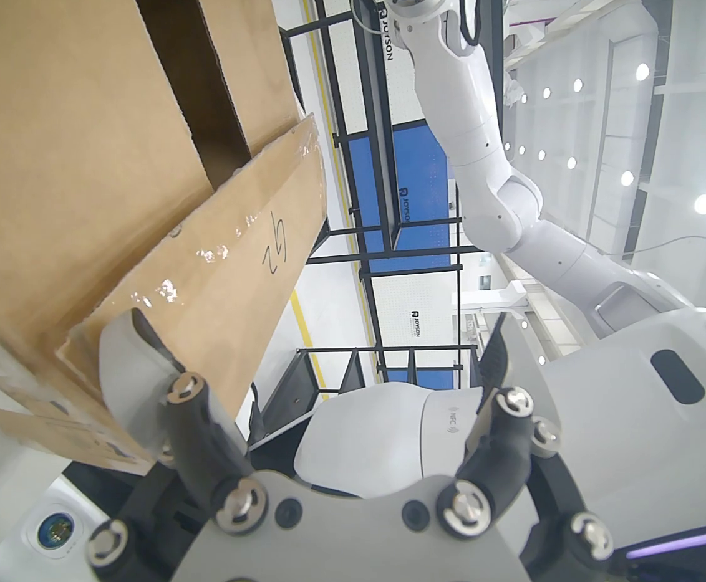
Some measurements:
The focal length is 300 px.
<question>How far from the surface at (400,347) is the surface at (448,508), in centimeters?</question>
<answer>174.7 centimeters</answer>
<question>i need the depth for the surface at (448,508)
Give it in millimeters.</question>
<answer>53 millimeters</answer>
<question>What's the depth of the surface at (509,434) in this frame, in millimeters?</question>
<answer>69 millimeters</answer>
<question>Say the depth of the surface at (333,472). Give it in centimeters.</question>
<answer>37.5 centimeters</answer>
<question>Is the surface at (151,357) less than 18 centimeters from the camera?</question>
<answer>yes</answer>
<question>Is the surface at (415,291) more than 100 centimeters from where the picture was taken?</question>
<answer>yes</answer>
